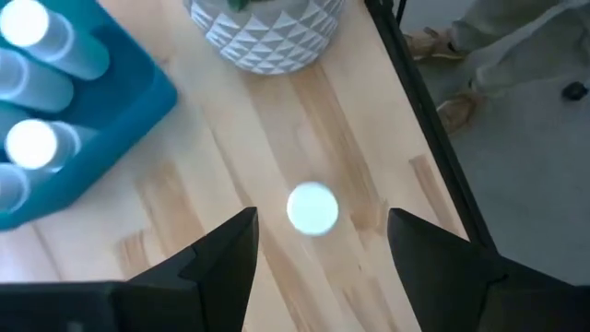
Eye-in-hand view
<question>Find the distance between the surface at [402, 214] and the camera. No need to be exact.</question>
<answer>Somewhere near 4 inches.</answer>
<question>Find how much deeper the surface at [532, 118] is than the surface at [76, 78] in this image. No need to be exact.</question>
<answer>Roughly 33 inches farther from the camera.</answer>
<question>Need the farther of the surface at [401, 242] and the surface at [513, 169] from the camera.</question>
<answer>That's the surface at [513, 169].</answer>
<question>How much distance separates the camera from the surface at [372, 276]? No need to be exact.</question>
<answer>It's roughly 11 inches from the lens.</answer>
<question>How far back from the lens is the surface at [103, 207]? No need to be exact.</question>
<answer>11 inches, roughly.</answer>
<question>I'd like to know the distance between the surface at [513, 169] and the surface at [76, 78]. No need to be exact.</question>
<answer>Straight line: 52 inches.</answer>
